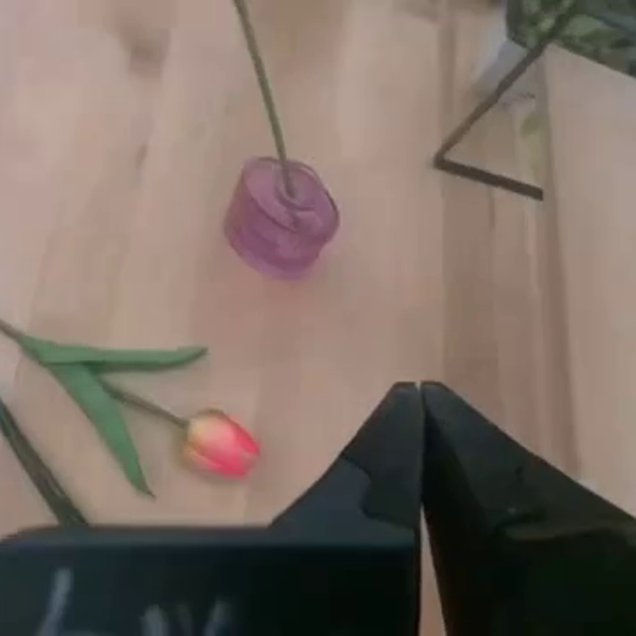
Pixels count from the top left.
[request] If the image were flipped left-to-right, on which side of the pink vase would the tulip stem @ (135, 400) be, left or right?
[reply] right
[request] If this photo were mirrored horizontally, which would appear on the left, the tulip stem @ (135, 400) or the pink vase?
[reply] the pink vase
